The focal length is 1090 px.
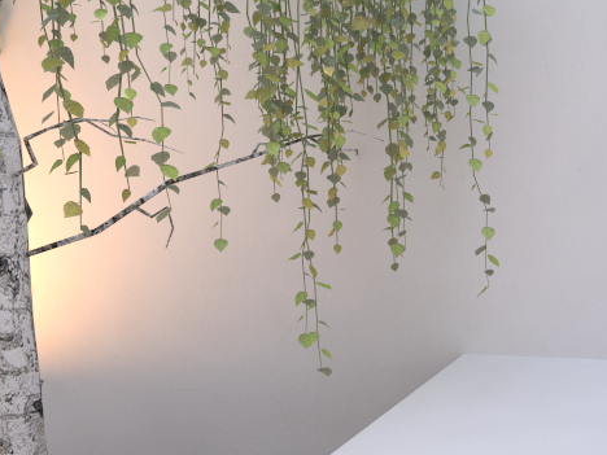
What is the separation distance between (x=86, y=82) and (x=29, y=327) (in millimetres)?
768

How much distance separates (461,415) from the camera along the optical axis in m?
2.40

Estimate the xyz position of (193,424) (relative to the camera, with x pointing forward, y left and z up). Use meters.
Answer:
(3.29, 0.27, -0.54)

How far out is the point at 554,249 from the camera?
8.79 feet

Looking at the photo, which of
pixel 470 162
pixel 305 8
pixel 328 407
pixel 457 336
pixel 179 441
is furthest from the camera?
pixel 179 441

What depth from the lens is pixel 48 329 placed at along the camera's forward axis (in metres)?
3.47

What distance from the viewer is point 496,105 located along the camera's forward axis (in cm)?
269

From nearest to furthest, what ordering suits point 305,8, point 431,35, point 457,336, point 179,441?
point 431,35
point 305,8
point 457,336
point 179,441

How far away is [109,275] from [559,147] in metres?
1.33

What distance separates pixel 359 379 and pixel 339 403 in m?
0.10

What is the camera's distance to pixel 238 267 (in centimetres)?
313

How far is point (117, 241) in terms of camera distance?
3302mm

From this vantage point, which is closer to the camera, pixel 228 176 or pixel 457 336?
pixel 457 336

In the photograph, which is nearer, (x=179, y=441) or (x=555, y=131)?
(x=555, y=131)

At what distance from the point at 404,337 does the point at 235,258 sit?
0.51m

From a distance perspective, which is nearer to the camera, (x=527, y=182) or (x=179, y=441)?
(x=527, y=182)

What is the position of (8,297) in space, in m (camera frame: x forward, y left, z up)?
(2.75, 0.60, -0.15)

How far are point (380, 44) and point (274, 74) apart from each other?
41cm

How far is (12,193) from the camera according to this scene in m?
2.73

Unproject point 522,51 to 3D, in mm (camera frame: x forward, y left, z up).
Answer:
(2637, -496, 428)

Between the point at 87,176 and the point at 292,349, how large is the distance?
73cm

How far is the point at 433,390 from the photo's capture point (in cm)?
259

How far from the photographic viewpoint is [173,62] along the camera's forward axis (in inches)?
123
